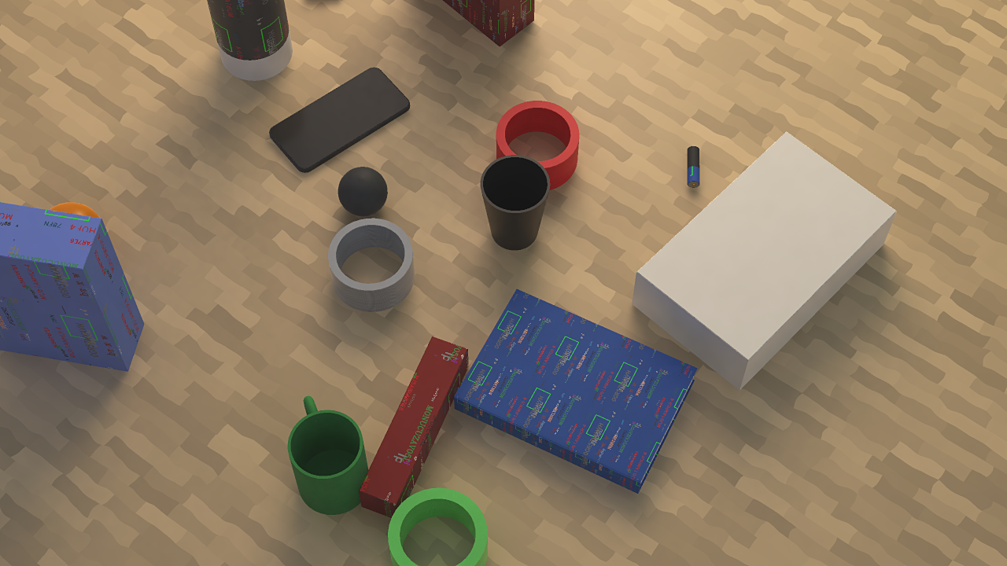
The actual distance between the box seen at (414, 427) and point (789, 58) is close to 68 centimeters.
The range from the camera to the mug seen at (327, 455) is 168 centimeters.
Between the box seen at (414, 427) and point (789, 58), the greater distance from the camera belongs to point (789, 58).
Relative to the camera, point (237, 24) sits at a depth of 184 centimeters.
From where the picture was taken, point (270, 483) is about 167 centimeters away.
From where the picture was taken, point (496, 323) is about 173 centimeters away.
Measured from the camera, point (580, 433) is 166 centimeters away.
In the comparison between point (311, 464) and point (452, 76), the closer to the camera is point (311, 464).
